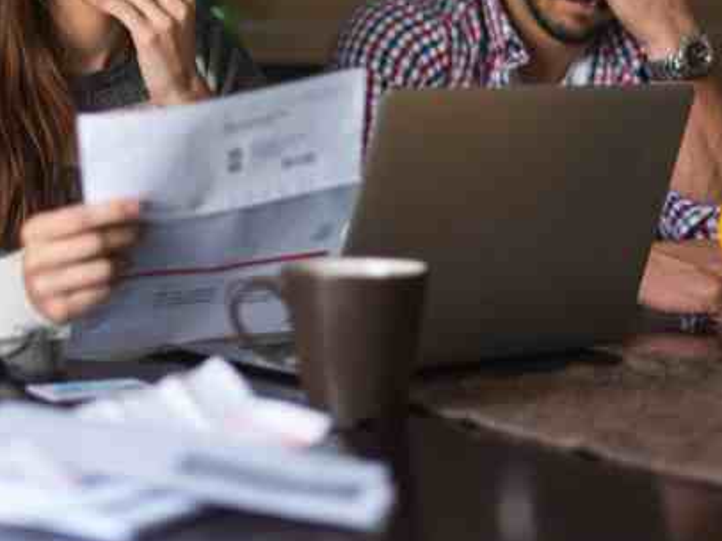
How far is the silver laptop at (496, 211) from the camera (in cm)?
117.2
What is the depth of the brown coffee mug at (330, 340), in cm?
98.5
